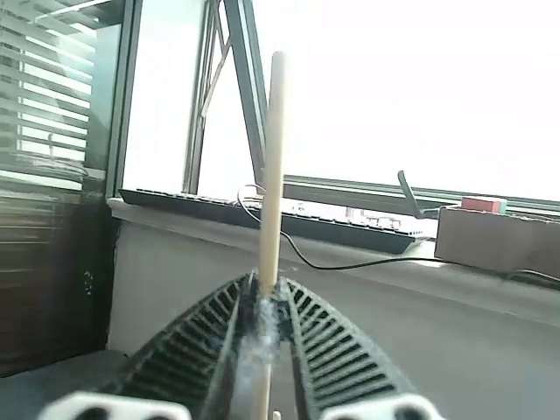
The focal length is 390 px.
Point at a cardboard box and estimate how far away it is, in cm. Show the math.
Pixel: (488, 241)
Edge pixels: (495, 270), (504, 214)
Size in pixels = sqrt((504 - 495)^2 + (270 - 214)^2) = 57 px
Actual size ≈ 4.9 cm
Distance from the camera = focal length * actual size / size in pixels = 390 * 4.9 / 57 = 33.5 cm
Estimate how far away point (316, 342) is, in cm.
9.6
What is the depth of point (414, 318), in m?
0.413
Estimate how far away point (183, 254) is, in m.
0.600
